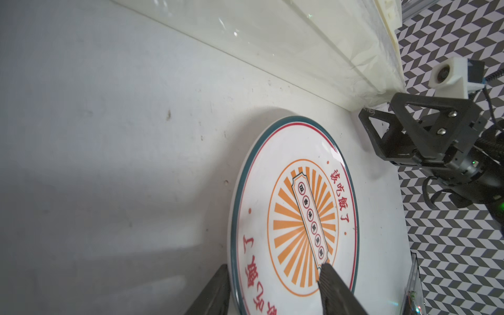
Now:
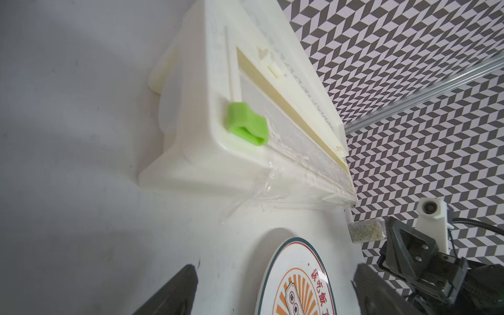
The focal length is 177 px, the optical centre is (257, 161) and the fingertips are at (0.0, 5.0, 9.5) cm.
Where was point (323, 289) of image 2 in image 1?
[344, 193]
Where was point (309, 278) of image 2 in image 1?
[327, 178]
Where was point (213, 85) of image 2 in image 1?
out of view
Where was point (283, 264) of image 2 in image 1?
[291, 148]
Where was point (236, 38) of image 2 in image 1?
out of view
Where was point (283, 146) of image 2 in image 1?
out of view
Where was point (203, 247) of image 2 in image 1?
[176, 99]
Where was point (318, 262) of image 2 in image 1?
[339, 161]
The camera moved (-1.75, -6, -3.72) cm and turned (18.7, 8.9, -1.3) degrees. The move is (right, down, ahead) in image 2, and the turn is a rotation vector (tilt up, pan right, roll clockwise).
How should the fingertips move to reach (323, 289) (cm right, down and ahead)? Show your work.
In image 1: (344, 193)
Lens distortion: small, but non-square pixels can throw off triangulation
Depth by eye ≈ 27.6 cm
Right of the camera ≈ 10.4 cm
Down from the camera ≈ 18.8 cm
From the fingertips = (right, down, depth) - fingertips = (10.4, 18.8, 27.6) - (0.0, 5.0, 9.5) = (10.4, 13.8, 18.1) cm
Between the fingers? no
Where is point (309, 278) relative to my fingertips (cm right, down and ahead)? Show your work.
In image 1: (327, 178)
Lens distortion: small, but non-square pixels can throw off triangulation
Depth by eye ≈ 25.1 cm
Right of the camera ≈ 7.4 cm
Down from the camera ≈ 15.7 cm
From the fingertips = (right, down, depth) - fingertips = (7.4, 15.7, 25.1) - (0.0, 5.0, 9.5) = (7.4, 10.7, 15.6) cm
Between the fingers? no
